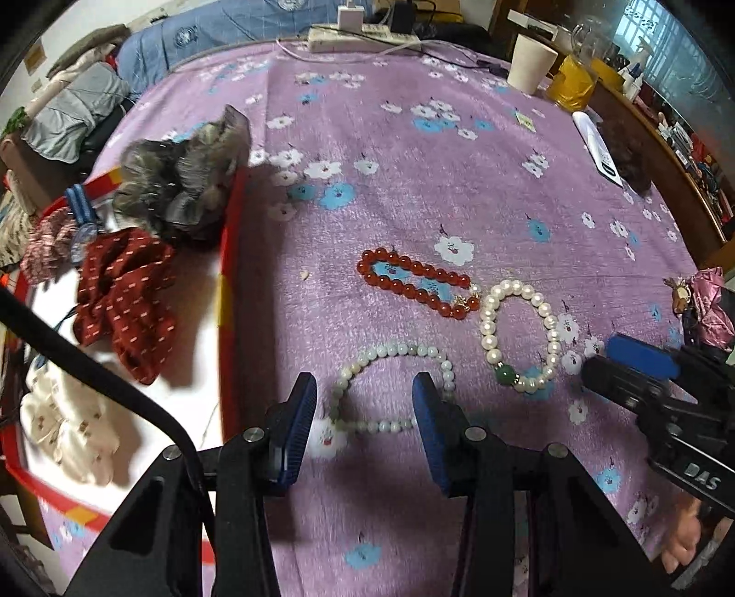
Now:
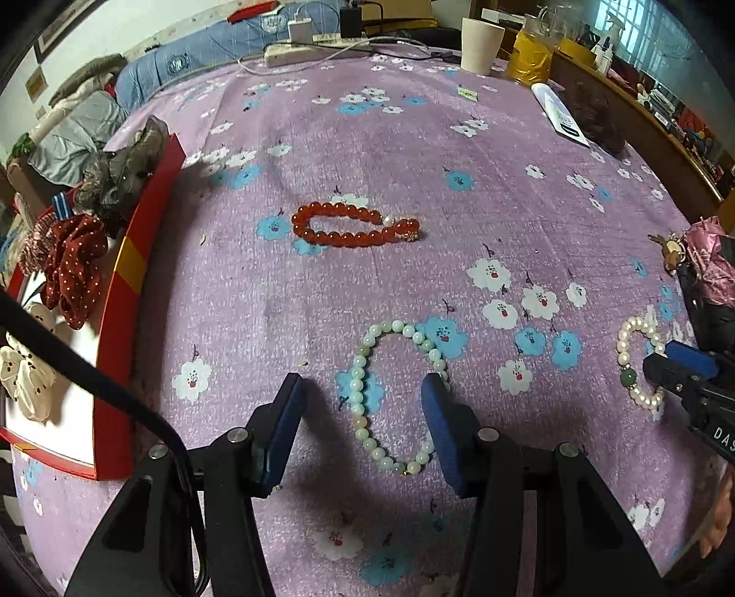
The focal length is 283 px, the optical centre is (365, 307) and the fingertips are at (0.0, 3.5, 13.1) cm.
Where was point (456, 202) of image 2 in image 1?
[539, 255]
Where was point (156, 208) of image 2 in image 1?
[237, 226]
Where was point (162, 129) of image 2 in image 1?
[242, 125]
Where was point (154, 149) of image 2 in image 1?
[236, 151]
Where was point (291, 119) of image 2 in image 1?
[366, 126]
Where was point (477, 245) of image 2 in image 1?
[558, 301]
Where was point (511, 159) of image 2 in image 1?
[571, 205]
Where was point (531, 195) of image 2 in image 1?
[588, 247]
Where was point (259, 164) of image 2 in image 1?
[350, 181]
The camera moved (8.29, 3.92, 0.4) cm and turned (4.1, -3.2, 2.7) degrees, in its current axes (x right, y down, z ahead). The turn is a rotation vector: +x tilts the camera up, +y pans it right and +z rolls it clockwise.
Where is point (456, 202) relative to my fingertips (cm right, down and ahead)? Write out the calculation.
In image 1: (539, 255)
Lens distortion: too large to triangulate
Depth by eye ≈ 18.0 cm
Right of the camera ≈ 6.3 cm
Down from the camera ≈ -7.3 cm
Offset = (right, down, depth) - fingertips = (6.3, -7.3, 18.0) - (0.0, 3.5, 13.1) = (6.3, -10.8, 4.9) cm
Between the fingers? no
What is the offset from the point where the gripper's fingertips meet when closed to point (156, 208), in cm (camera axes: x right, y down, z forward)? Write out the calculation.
In image 1: (237, 226)
Lens distortion: too large to triangulate
Depth by eye ≈ 15.7 cm
Right of the camera ≈ -15.4 cm
Down from the camera ≈ -7.4 cm
Offset = (right, down, depth) - fingertips = (-15.4, -7.4, 15.7) - (0.0, 3.5, 13.1) = (-15.4, -10.9, 2.6) cm
Between the fingers? no
